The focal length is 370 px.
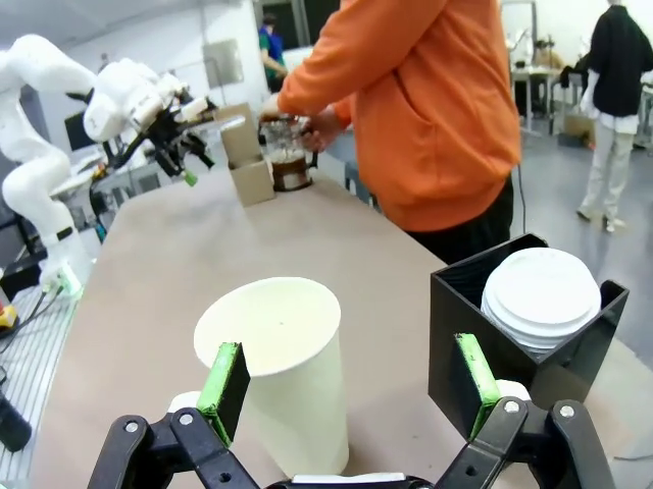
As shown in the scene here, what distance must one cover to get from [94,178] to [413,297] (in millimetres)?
2461

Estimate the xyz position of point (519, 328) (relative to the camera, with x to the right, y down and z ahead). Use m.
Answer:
(0.123, 0.049, 0.211)

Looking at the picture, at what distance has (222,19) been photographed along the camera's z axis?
5.46m

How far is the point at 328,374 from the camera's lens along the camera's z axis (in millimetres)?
206

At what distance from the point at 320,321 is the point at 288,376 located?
0.05 meters

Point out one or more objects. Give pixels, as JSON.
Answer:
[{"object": "cup", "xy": [281, 357]}]

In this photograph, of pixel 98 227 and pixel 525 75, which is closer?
pixel 98 227

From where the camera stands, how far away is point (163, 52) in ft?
17.62

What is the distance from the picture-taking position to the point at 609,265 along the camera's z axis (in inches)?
69.25

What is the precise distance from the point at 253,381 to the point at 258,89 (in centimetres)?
686.8

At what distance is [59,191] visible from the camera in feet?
6.57

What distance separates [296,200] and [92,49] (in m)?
6.65

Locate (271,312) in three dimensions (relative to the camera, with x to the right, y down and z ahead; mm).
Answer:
(-37, 41, 248)

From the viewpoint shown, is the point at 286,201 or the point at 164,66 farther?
the point at 164,66

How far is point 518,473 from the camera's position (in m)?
0.23

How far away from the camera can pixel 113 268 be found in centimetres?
68.6

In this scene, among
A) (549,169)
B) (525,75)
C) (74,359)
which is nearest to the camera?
(74,359)

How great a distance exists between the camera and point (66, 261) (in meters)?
0.87
